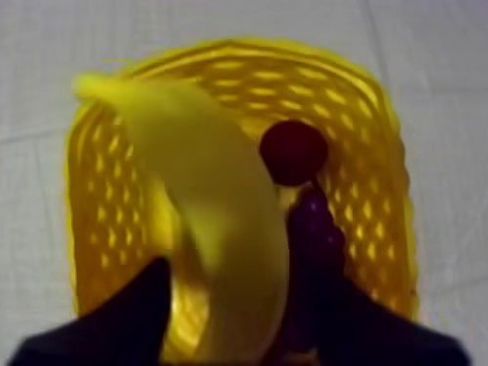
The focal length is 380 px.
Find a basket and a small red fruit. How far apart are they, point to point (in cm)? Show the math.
Basket: at (237, 51), depth ≈ 19.0 cm
Small red fruit: at (293, 152), depth ≈ 24.5 cm
Difference in the image plane ≈ 6.0 cm
Depth difference = 24.5 - 19.0 = 5.5 cm
Straight-line distance = √(difference in the image plane² + depth difference²) = √(6.0² + 5.5²) = 8.1 cm
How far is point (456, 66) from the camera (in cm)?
30.6
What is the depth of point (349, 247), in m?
0.246
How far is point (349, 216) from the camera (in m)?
0.245
